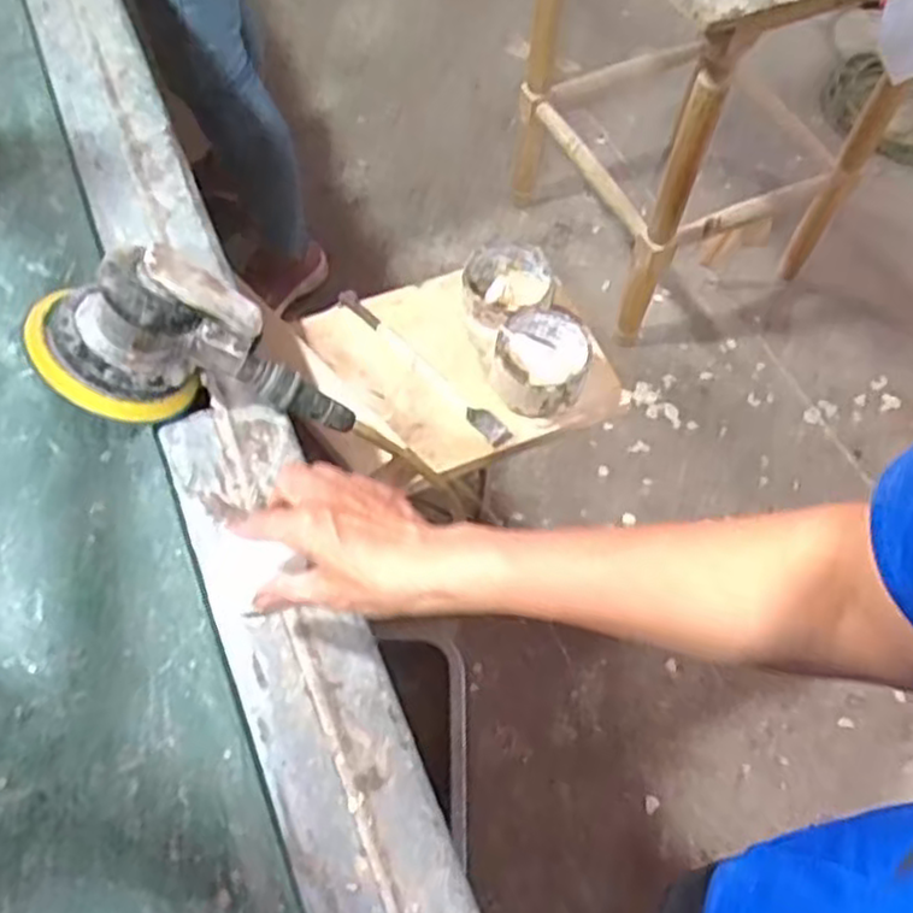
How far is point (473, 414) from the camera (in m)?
0.770
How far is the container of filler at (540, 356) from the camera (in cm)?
76.0
